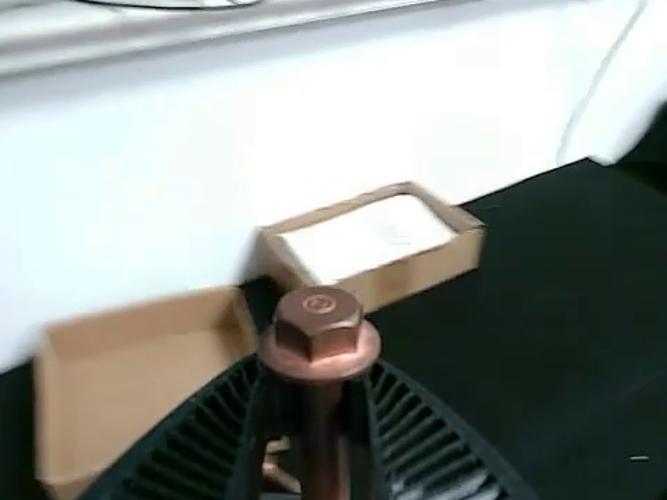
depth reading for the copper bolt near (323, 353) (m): 0.11
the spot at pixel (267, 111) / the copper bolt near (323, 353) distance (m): 0.45
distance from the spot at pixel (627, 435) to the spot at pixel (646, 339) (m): 0.11
